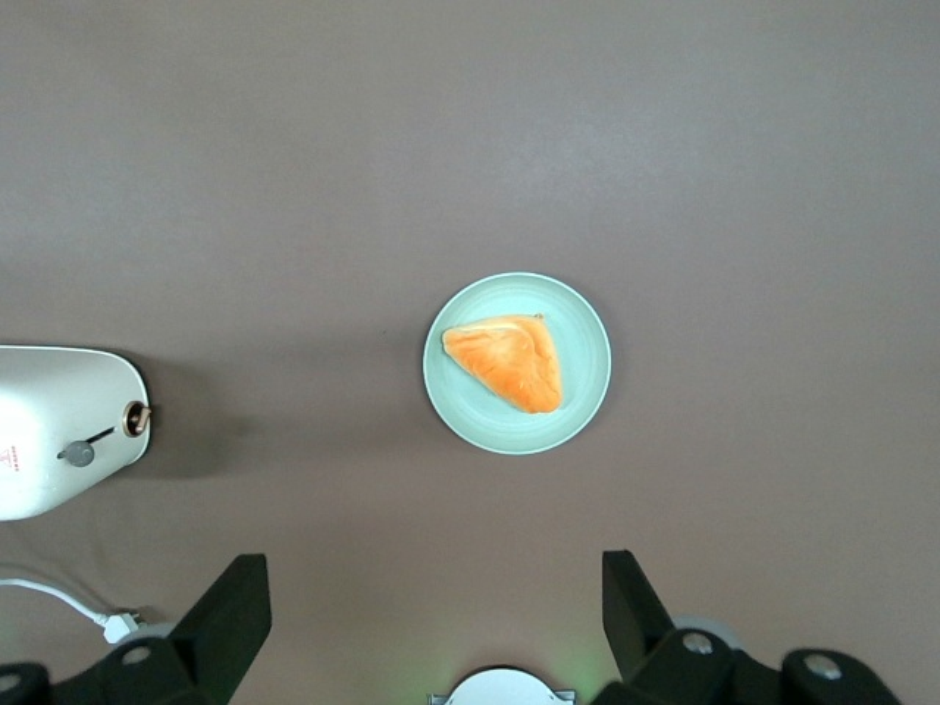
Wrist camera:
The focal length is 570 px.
Would the plate @ (485, 419) go between two walls 10 centimetres apart?
A: Yes
B: No
B: No
distance from camera to the plate @ (485, 419)?
A: 165 centimetres
B: 63 centimetres
C: 39 centimetres
D: 102 centimetres
B: 63 centimetres
